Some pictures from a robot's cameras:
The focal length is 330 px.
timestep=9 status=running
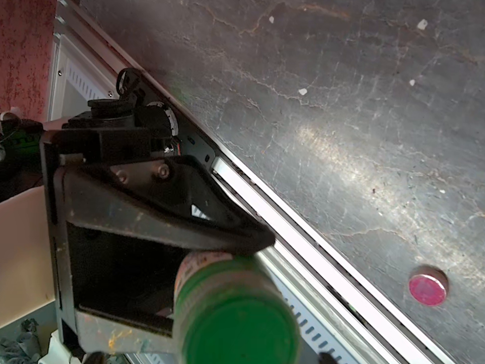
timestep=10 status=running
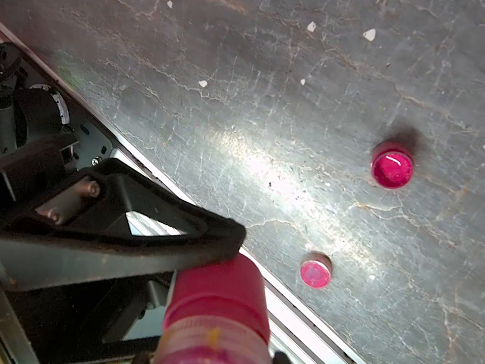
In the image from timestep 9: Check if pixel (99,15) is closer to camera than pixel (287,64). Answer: nope
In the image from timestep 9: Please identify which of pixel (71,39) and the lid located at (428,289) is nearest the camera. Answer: In the depth comparison of pixel (71,39) and the lid located at (428,289), the closer one is the lid located at (428,289).
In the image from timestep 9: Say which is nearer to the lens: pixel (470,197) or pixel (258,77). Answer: Between pixel (258,77) and pixel (470,197), the nearer to the camera turns out to be pixel (470,197).
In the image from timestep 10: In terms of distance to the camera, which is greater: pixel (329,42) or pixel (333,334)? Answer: When pixel (329,42) and pixel (333,334) are compared by camera distance, the farther is pixel (333,334).
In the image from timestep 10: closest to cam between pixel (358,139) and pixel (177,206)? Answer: Of pixel (358,139) and pixel (177,206), nearest the camera position is pixel (177,206).
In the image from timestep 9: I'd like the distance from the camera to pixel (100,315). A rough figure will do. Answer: The distance between the lens and pixel (100,315) is 13 centimetres.
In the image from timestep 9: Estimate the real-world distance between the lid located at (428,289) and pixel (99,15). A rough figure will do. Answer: Measured in 3D, the distance from the lid located at (428,289) to pixel (99,15) is 56 centimetres.
